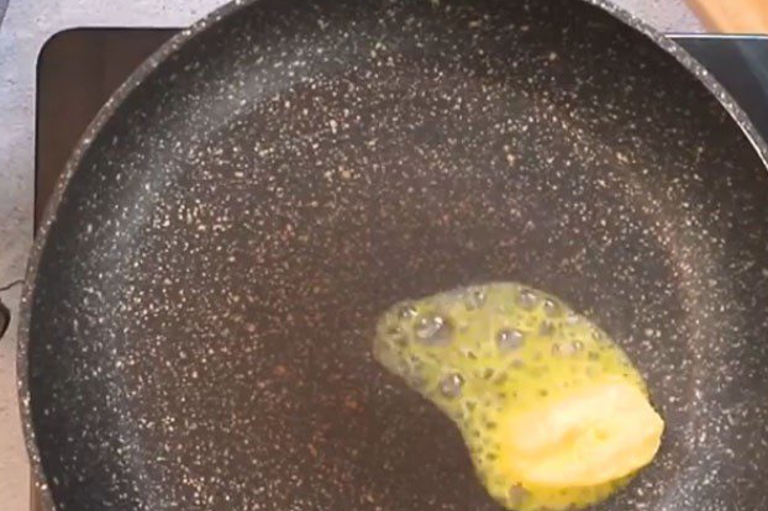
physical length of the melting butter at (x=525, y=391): 10.6 cm
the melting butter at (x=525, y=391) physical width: 6.8 cm
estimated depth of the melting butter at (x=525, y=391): 75.8 cm
